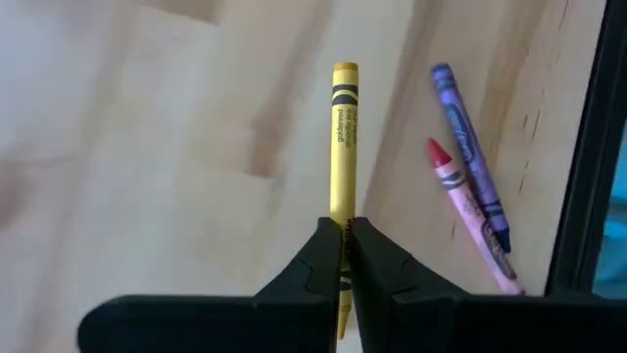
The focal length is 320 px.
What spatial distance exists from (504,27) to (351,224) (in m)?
0.132

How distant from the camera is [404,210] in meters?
0.146

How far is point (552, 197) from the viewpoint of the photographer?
0.151 m

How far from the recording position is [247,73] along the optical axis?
0.144 metres

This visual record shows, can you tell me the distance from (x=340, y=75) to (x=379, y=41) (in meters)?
0.062

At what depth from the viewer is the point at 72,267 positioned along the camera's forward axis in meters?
0.135

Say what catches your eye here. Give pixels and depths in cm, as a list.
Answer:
- purple crayon (469, 156): 14.6 cm
- wooden table (148, 147): 14.0 cm
- yellow crayon (341, 147): 10.0 cm
- red crayon (470, 221): 14.6 cm

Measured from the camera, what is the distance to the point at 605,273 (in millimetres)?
150

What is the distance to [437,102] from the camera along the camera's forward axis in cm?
15.0

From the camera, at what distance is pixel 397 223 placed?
146mm

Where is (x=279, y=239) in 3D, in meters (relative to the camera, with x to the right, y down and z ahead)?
(-0.016, 0.027, 0.142)

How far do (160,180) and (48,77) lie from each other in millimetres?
67

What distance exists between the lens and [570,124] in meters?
0.154

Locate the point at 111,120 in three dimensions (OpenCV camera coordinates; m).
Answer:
(-0.090, -0.026, 0.139)

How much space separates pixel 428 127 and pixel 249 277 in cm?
10.7

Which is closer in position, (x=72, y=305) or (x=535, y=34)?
(x=72, y=305)
